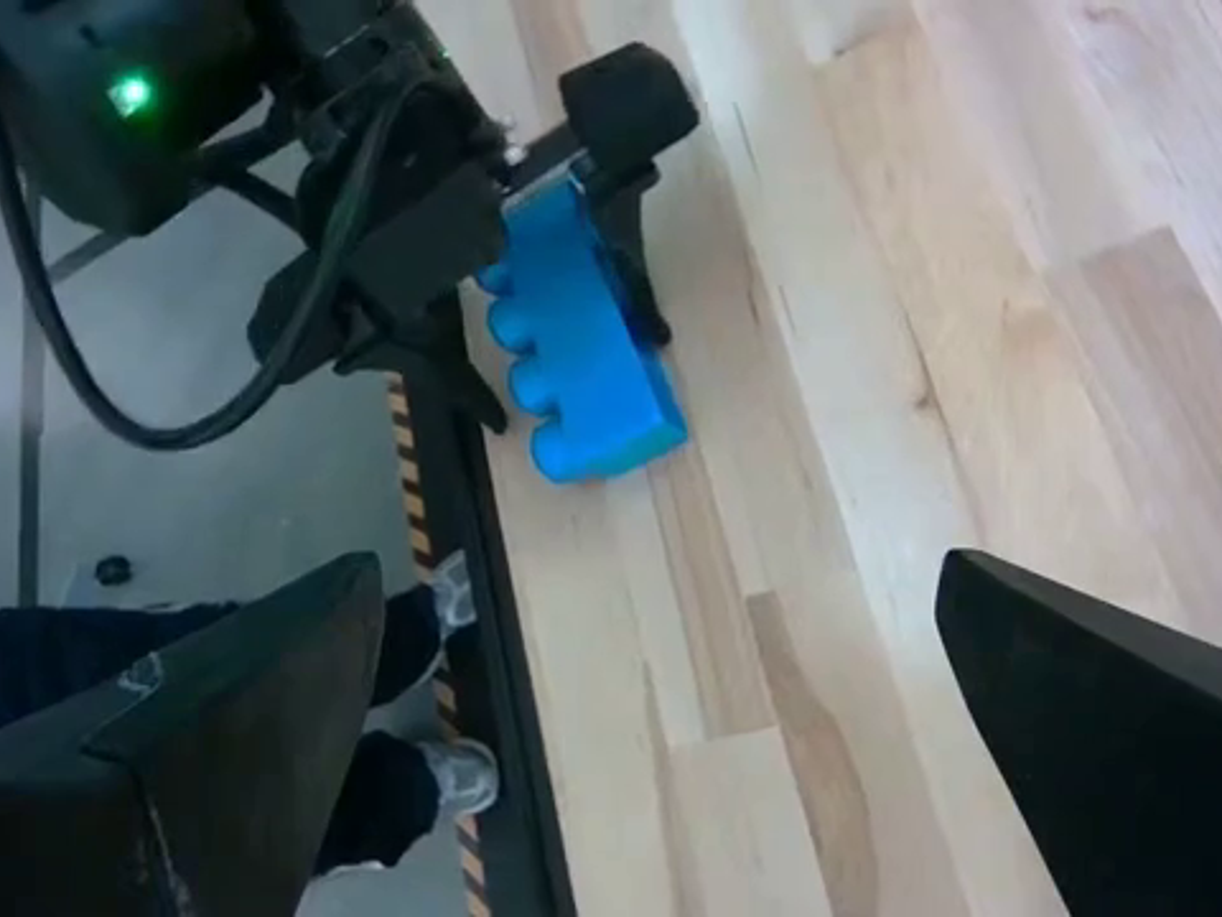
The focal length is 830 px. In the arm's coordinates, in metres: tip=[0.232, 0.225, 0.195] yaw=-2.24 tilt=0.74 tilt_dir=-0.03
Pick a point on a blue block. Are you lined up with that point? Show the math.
Blue block: pixel (586, 380)
Going straight down, the gripper lands at: (919, 616)
Offset right in the picture ≈ -0.112 m
Offset up in the picture ≈ 0.091 m
Picture right, in the arm's axes = (cos(yaw), sin(yaw)) = (cos(-2.24), sin(-2.24)) = (-0.620, -0.784)
Picture up, in the arm's axes = (-sin(yaw), cos(yaw)) = (0.784, -0.620)
Move = offset right × picture right + offset up × picture up = -0.112 × (-0.620, -0.784) + 0.091 × (0.784, -0.620) = (0.141, 0.031) m
New position = tip + move = (0.232, 0.225) + (0.141, 0.031) = (0.373, 0.256) m
Length of the move = √(0.141² + 0.031²) = 0.144 m
Lined up (within 0.02 m)? 0.144 ≥ 0.02, so no
